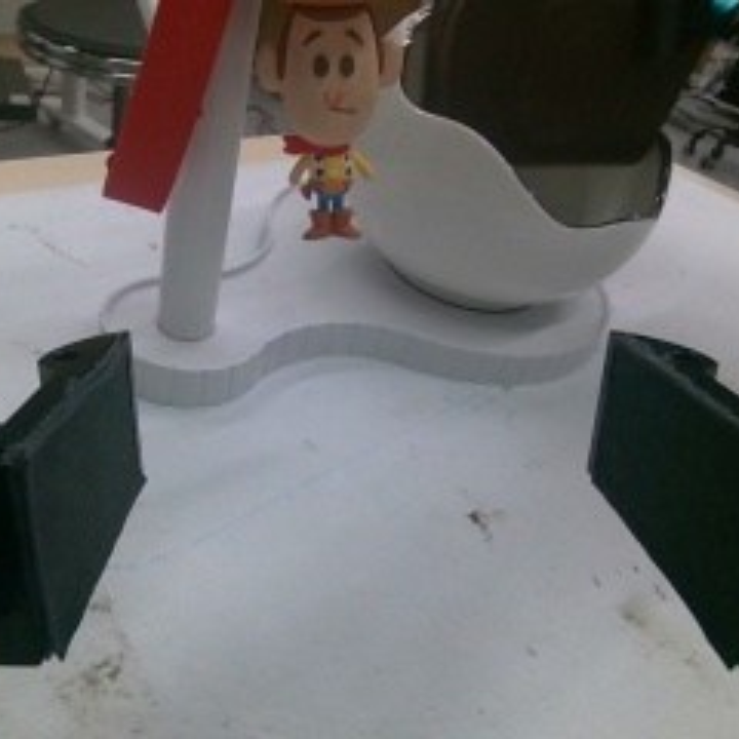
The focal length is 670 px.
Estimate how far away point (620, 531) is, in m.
0.22
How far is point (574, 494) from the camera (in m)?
0.23
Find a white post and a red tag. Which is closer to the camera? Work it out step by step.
White post: pixel (195, 223), depth ≈ 20.8 cm
Red tag: pixel (164, 109), depth ≈ 16.6 cm
Comparison: 16.6 < 20.8
Closer to the camera: red tag
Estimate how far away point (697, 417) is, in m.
0.08
